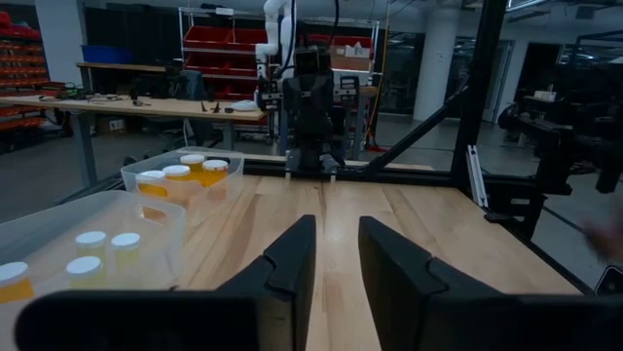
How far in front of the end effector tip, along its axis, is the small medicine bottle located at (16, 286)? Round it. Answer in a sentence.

Projected onto the approach axis, the distance from the fingertips to the small medicine bottle located at (16, 286) comes to 13 cm.

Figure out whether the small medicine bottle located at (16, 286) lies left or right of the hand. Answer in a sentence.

In the photo, the small medicine bottle located at (16, 286) is found to the left of the gripper.

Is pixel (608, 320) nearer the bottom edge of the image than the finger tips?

Yes.

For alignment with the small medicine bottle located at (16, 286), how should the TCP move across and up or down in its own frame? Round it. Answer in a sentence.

In the gripper's own frame, pointing the fingers straight at the small medicine bottle located at (16, 286) calls for a shift of 28 cm to the left and 13 cm down.

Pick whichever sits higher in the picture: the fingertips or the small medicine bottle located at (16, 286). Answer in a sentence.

In the picture, the fingertips appear higher than the small medicine bottle located at (16, 286).

